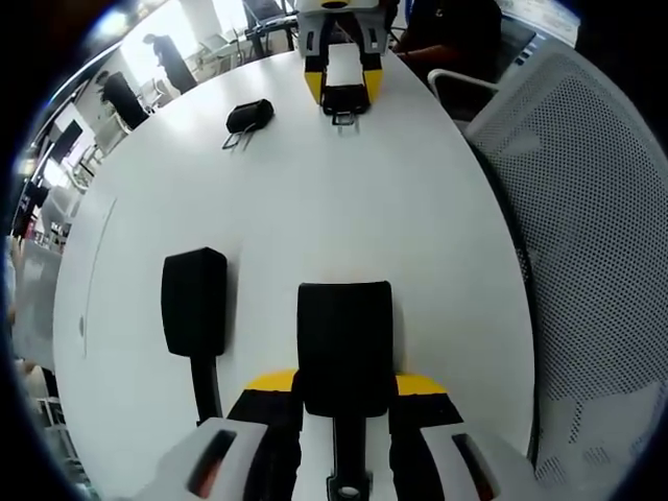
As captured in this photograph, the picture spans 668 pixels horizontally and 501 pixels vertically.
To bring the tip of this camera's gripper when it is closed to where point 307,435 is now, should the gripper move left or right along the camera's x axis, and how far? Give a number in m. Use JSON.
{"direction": "left", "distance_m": 0.027}

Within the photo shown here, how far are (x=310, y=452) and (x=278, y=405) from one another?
8.3cm

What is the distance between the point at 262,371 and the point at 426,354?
10.8cm

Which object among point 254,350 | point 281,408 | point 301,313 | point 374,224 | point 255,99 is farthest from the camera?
point 255,99

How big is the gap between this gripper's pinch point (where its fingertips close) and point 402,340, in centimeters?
3.8

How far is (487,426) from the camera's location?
0.331ft

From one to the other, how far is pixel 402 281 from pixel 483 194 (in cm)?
11.4

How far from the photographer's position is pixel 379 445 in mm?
107

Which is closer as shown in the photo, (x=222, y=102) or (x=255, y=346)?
(x=255, y=346)

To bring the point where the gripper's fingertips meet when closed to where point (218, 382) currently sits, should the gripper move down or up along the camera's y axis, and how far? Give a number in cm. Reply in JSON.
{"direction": "down", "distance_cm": 2.7}

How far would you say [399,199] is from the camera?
16.2 cm

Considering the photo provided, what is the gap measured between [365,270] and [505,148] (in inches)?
7.56

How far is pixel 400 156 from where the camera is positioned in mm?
178

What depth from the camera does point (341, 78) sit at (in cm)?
24.6

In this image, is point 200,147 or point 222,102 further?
point 222,102

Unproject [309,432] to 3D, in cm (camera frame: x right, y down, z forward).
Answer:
(-2.2, 10.9, 11.3)

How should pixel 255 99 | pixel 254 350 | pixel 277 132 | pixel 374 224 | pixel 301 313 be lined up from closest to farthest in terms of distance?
pixel 301 313 < pixel 254 350 < pixel 374 224 < pixel 277 132 < pixel 255 99

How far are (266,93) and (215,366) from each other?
36.3cm

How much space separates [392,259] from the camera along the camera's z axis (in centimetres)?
14.7

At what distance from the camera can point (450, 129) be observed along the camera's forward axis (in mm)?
190

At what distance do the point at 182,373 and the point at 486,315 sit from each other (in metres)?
0.238

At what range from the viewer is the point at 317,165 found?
18.0cm

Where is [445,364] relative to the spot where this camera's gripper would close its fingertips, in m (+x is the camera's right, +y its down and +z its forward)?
(0.062, 0.005, 0.006)

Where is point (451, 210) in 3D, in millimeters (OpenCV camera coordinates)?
(85, -44, 156)

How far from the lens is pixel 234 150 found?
0.662 feet

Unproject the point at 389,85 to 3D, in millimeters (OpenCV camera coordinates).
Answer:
(66, -256, 231)

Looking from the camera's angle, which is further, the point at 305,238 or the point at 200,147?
the point at 200,147
